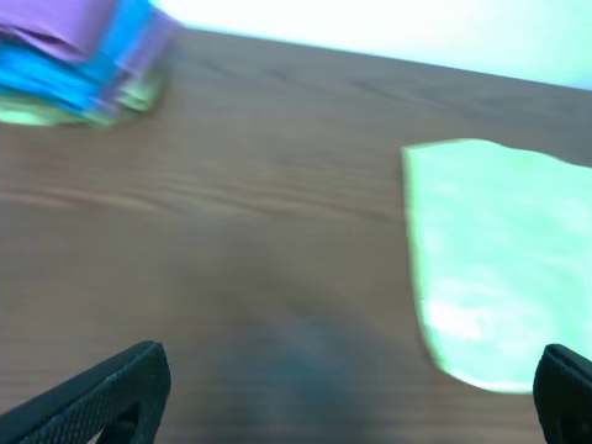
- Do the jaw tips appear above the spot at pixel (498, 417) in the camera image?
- Yes.
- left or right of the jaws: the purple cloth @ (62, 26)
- To center on the purple cloth @ (62, 26), the arm must translate left.
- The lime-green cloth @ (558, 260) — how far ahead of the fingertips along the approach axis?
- In the gripper's forward direction, the gap from the tips to the lime-green cloth @ (558, 260) measures 23.9 centimeters.
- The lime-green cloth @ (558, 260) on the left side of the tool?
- no
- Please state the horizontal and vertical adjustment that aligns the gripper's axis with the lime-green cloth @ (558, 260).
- Aligning the claw with the lime-green cloth @ (558, 260) in the gripper's own frame takes 19.1 centimeters right and 11.8 centimeters down.
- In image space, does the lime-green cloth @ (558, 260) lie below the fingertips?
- No.
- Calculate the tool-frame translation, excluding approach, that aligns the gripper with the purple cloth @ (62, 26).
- The in-plane displacement from the gripper axis to the purple cloth @ (62, 26) amounts to 20.7 centimeters left and 7.3 centimeters up.
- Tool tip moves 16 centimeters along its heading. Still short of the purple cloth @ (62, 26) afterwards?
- yes
